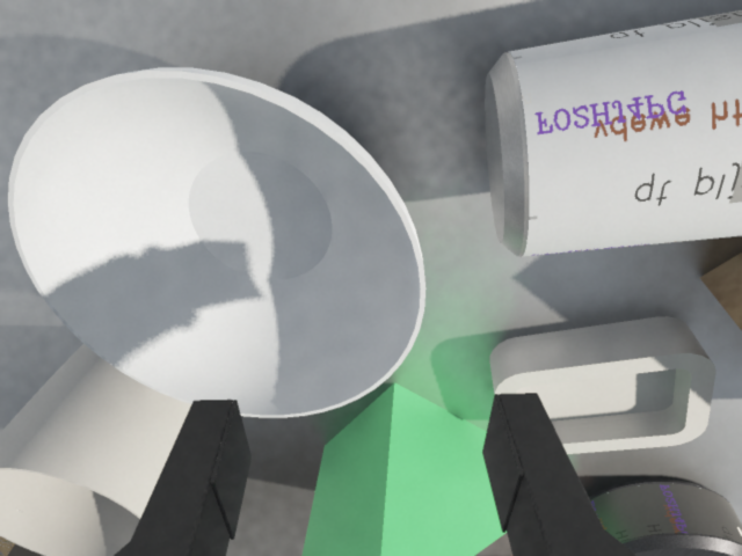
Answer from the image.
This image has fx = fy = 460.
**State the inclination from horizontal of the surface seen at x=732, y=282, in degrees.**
About 90 deg.

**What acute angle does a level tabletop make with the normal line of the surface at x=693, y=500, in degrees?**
About 0 deg.

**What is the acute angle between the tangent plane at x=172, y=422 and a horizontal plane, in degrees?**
About 88 deg.

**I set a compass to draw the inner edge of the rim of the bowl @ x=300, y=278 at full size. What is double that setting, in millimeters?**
About 120 mm.

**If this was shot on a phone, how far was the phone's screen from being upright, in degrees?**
About 53 deg.

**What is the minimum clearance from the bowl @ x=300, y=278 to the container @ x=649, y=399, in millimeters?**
About 55 mm.

